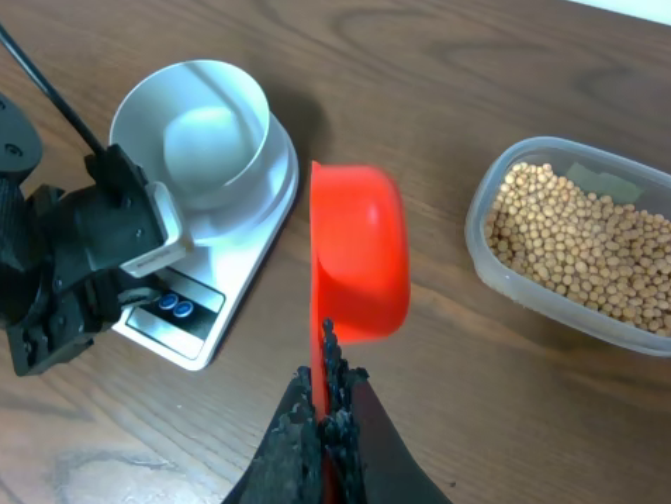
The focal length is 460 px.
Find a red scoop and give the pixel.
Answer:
[360,252]

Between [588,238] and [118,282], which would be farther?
[588,238]

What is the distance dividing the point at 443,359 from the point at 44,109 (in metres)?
0.450

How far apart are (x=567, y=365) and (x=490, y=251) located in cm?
11.8

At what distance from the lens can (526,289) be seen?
288 mm

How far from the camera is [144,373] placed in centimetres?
35.3

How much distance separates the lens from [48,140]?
1.420 feet

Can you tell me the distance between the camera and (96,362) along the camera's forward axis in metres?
0.358

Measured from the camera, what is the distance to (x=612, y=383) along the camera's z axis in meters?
0.336

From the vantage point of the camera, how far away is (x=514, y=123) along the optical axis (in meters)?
0.412

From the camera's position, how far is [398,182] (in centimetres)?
39.8

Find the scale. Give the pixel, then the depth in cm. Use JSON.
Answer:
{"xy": [239, 245], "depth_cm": 35.9}

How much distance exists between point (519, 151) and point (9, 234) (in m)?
0.305

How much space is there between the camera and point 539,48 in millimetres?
437

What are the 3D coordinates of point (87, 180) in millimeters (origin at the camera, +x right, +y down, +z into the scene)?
(-231, -66, 415)

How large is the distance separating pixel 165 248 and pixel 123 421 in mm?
175

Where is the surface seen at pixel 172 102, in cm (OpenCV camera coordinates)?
(-13.2, -12.2, 36.3)

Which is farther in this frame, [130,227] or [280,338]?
[280,338]

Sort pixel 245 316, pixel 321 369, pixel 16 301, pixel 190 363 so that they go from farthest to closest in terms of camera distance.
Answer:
pixel 245 316 → pixel 190 363 → pixel 16 301 → pixel 321 369
